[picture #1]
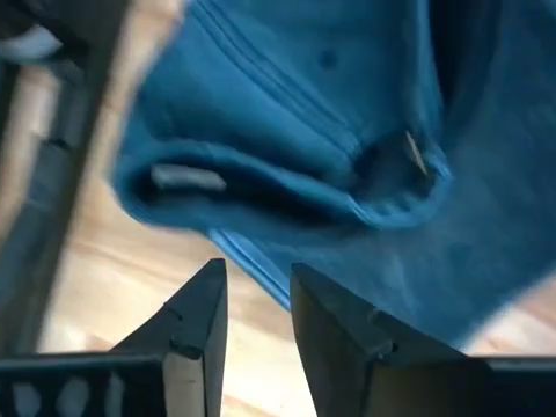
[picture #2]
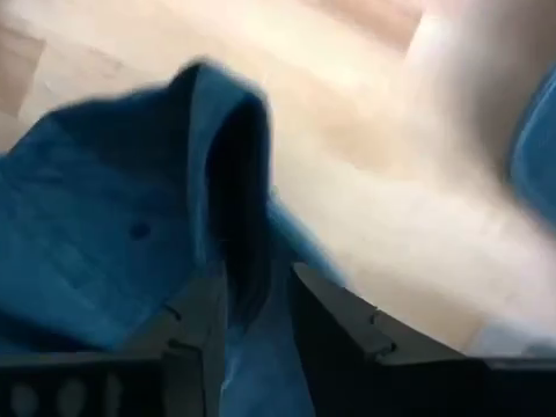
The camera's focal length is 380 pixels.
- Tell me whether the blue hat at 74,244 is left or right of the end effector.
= left
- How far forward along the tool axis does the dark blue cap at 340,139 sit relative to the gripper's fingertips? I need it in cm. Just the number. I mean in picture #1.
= 8.8
